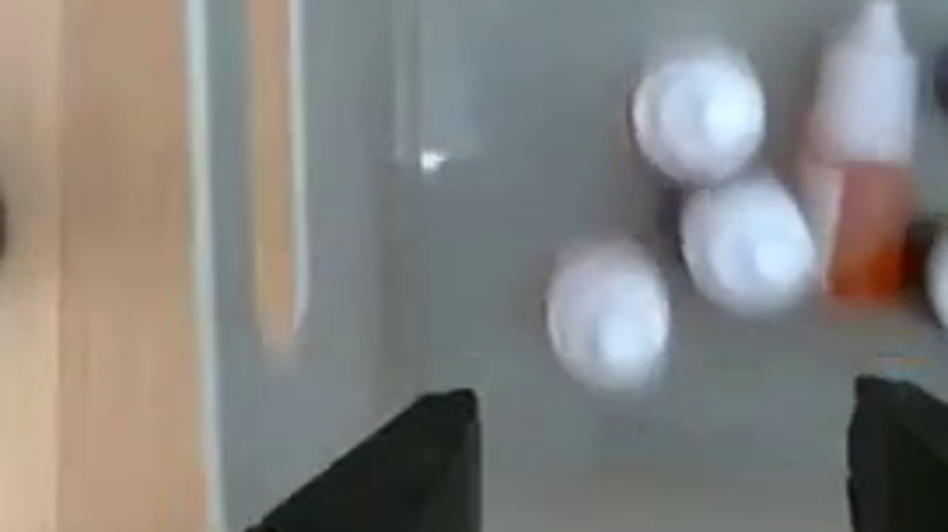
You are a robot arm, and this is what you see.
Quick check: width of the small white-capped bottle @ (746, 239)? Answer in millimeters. 17 mm
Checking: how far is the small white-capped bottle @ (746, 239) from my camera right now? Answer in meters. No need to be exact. 0.16 m
